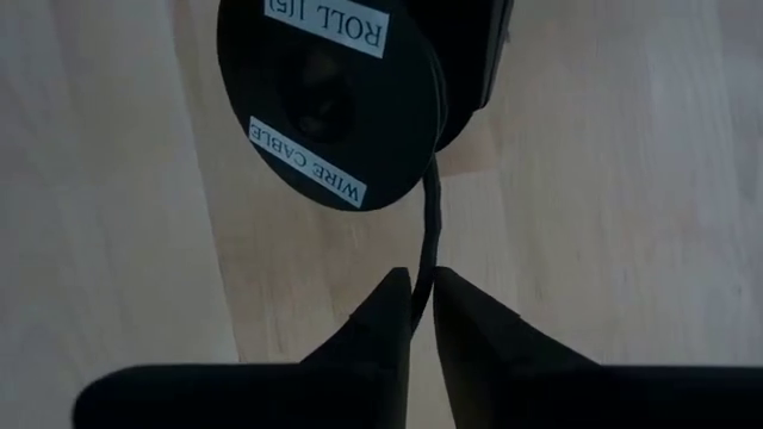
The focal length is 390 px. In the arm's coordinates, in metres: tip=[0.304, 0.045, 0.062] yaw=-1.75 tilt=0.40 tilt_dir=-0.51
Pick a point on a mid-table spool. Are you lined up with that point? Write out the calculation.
Mid-table spool: at (328, 101)
Spot straight below the gripper: (388, 259)
Offset right in the picture ≈ -0.027 m
Offset up in the picture ≈ 0.047 m
Picture right, in the arm's axes = (cos(yaw), sin(yaw)) = (cos(-1.75), sin(-1.75)) = (-0.178, -0.984)
Picture up, in the arm's axes = (-sin(yaw), cos(yaw)) = (0.984, -0.178)
Move = offset right × picture right + offset up × picture up = -0.027 × (-0.178, -0.984) + 0.047 × (0.984, -0.178) = (0.051, 0.018) m
New position = tip + move = (0.304, 0.045) + (0.051, 0.018) = (0.355, 0.063) m
Distance to move = √(0.051² + 0.018²) = 0.054 m
Lined up (within 0.02 m)? 0.054 ≥ 0.02, so no
